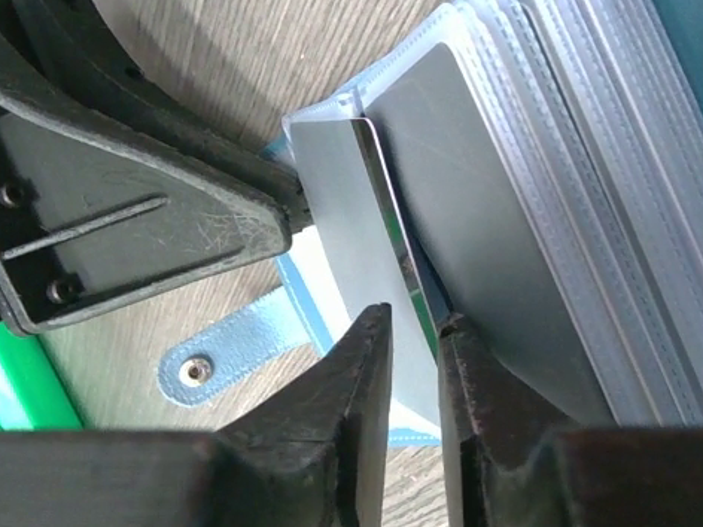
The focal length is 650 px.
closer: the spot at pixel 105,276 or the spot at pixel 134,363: The spot at pixel 105,276.
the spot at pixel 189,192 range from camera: 17 centimetres.
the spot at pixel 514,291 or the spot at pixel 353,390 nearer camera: The spot at pixel 353,390.
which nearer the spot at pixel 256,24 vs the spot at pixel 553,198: The spot at pixel 553,198.
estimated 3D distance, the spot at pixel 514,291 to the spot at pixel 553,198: 2 centimetres.
